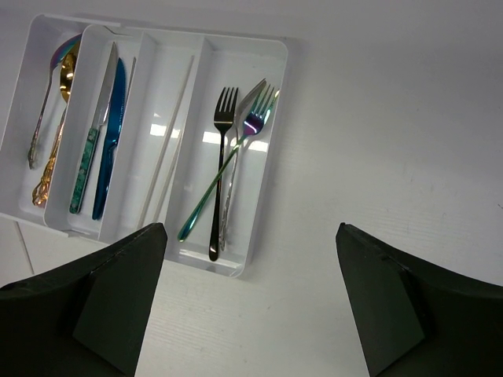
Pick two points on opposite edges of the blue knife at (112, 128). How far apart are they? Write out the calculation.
Actual size ≈ 20.6 cm
Edge pixels: (99, 218), (123, 64)
Size in the image = √((123 − 99)² + (218 − 64)²) = 156 px
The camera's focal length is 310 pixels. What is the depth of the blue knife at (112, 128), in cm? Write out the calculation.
Depth = focal length × actual size ÷ size in the image = 310 × 20.6 ÷ 156 = 40.9 cm
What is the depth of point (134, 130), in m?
0.397
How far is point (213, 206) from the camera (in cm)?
37.1
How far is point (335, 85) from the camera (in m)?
0.353
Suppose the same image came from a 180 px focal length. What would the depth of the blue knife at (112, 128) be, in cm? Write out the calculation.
Depth = focal length × actual size ÷ size in the image = 180 × 20.6 ÷ 156 = 23.8 cm
